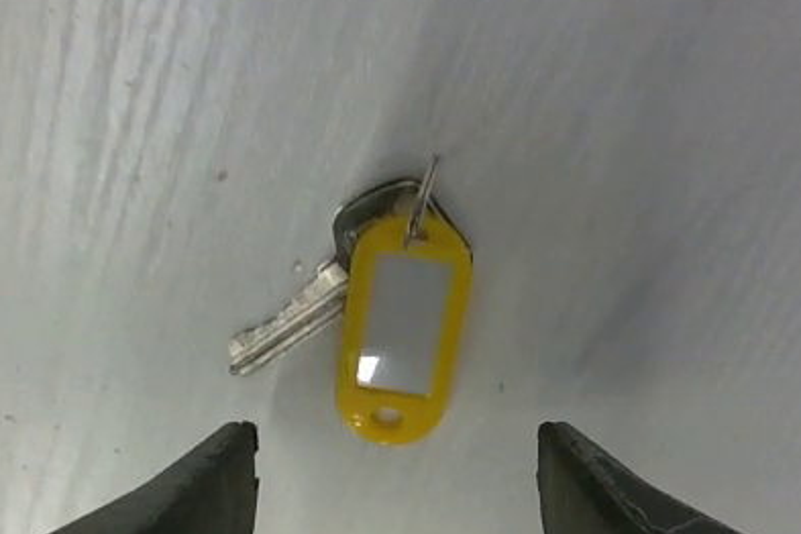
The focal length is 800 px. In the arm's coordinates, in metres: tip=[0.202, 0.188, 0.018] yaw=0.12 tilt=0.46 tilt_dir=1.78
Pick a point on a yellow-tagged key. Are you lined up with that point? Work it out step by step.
Yellow-tagged key: at (410, 274)
Where the gripper would land: (399, 417)
Error right in the picture ≈ 0.003 m
Error up in the picture ≈ 0.030 m
Picture right, in the arm's axes = (cos(yaw), sin(yaw)) = (cos(0.12), sin(0.12)) = (0.993, 0.120)
Picture up, in the arm's axes = (-sin(yaw), cos(yaw)) = (-0.120, 0.993)
Move = error right × picture right + error up × picture up = 0.003 × (0.993, 0.120) + 0.030 × (-0.120, 0.993) = (-0.001, 0.030) m
New position = tip + move = (0.202, 0.188) + (-0.001, 0.030) = (0.201, 0.218) m
Length of the move = √((-0.001)² + 0.030²) = 0.030 m
Lined up (within 0.02 m)? 0.030 ≥ 0.02, so no
